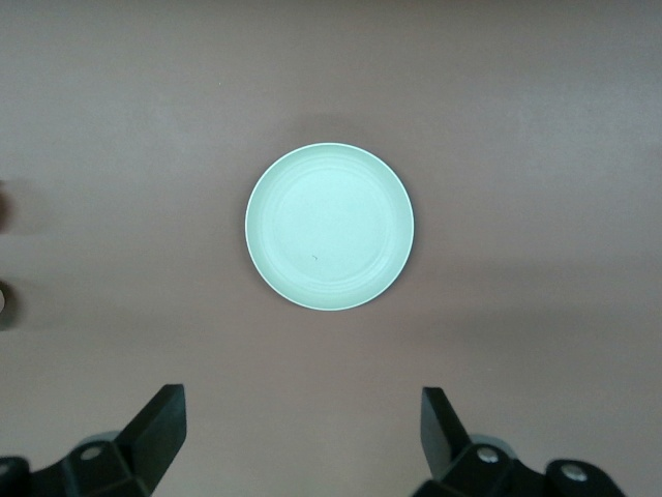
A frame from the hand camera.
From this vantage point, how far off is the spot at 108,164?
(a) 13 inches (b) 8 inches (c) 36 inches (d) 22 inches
d
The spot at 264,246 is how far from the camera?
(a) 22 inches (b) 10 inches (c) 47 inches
a
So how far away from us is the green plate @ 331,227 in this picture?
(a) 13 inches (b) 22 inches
b
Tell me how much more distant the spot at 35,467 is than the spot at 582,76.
4 inches.
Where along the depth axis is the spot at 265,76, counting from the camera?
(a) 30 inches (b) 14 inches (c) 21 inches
c
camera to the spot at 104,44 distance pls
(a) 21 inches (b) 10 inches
a
